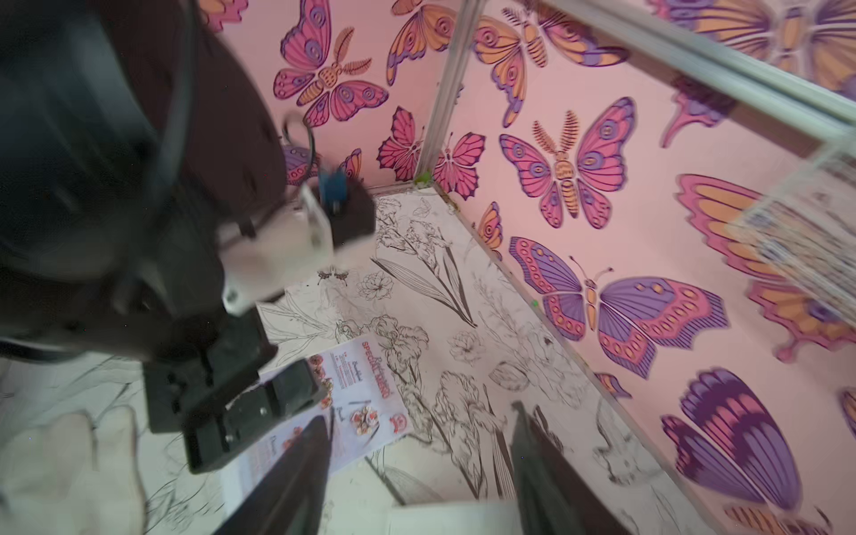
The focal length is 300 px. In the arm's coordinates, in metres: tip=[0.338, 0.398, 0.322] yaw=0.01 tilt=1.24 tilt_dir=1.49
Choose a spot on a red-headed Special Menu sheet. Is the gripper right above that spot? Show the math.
Red-headed Special Menu sheet: pixel (353, 393)
Going straight down, the gripper lands at: (345, 530)
Offset right in the image ≈ -0.014 m, after correcting for the viewing angle (in raw pixels, the point is right of the landing spot)
Offset up in the image ≈ 0.131 m
Image right, in the arm's axes = (cos(yaw), sin(yaw)) = (cos(0.01), sin(0.01)) = (1.000, 0.010)
Image up, in the arm's axes = (-sin(yaw), cos(yaw)) = (-0.010, 1.000)
Move = offset right × image right + offset up × image up = -0.014 × (1.000, 0.010) + 0.131 × (-0.010, 1.000) = (-0.015, 0.131) m
Target = tip + move = (0.338, 0.398) + (-0.015, 0.131) = (0.323, 0.529) m
Distance to move = √((-0.015)² + 0.131²) = 0.132 m
Lined up (within 0.02 m)? 0.132 ≥ 0.02, so no
